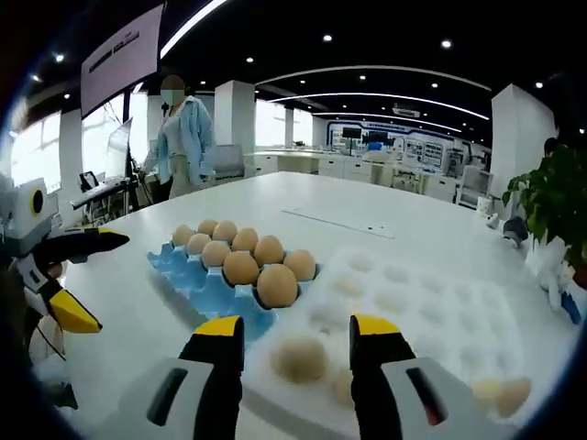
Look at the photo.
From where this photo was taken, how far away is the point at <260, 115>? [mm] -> It's 5166 millimeters away.
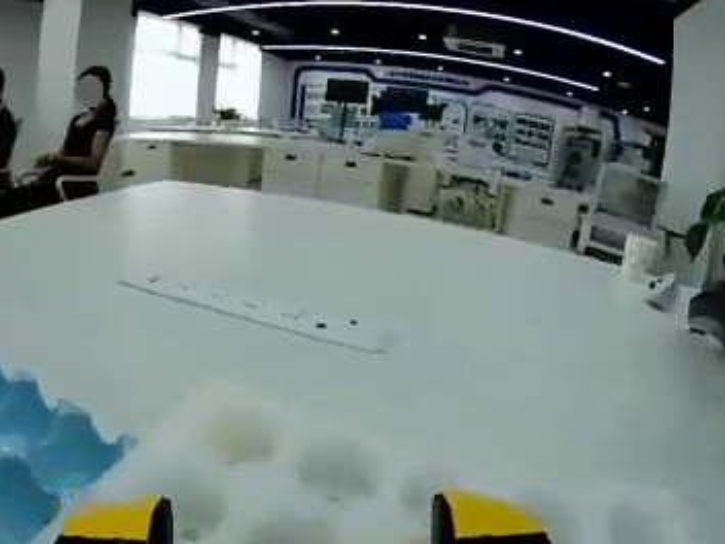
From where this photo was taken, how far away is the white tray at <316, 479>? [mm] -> It's 183 millimeters away.
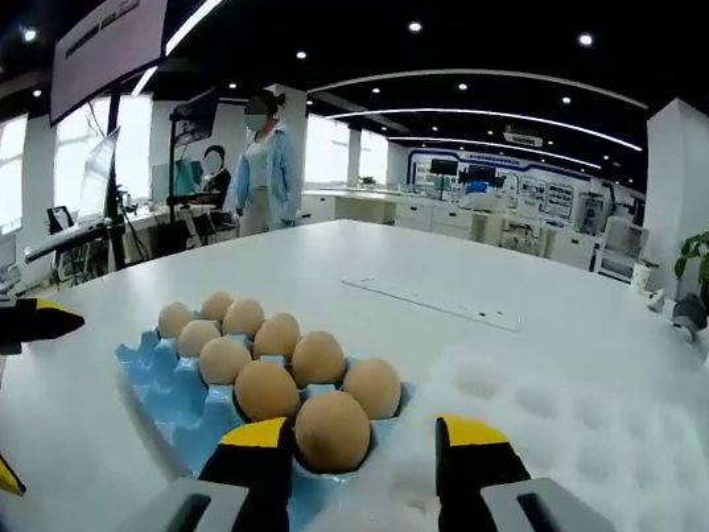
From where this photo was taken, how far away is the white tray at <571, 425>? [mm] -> It's 127 millimeters away.
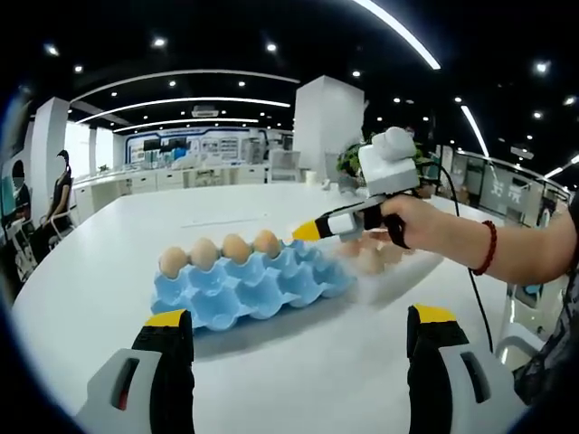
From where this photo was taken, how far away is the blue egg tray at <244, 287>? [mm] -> It's 196 millimeters away.
